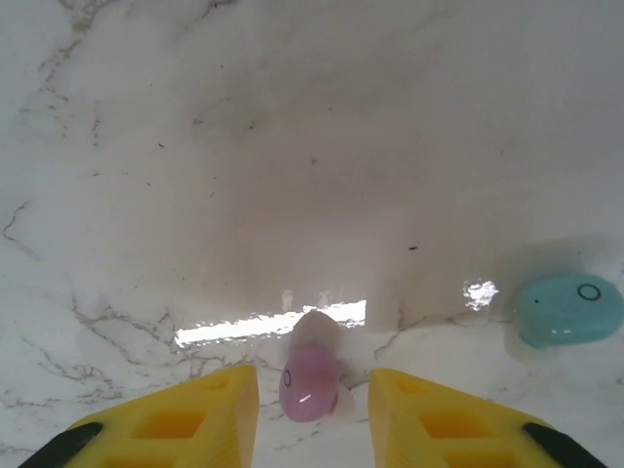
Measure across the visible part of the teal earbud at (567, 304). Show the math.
Real size ≈ 1.5 cm
Edges: (563, 274), (573, 344)
Apparent size = √((573 - 563)² + (344 - 274)²) = 71 px
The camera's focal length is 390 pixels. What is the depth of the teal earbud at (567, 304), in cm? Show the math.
Depth = focal length · real size / apparent size = 390 · 1.5 / 71 = 8.2 cm
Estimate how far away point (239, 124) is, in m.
0.084
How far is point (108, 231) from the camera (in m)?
0.099
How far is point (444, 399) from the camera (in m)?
0.073
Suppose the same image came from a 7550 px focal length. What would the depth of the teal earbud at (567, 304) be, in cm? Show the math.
Depth = focal length · real size / apparent size = 7550 · 1.5 / 71 = 159.5 cm
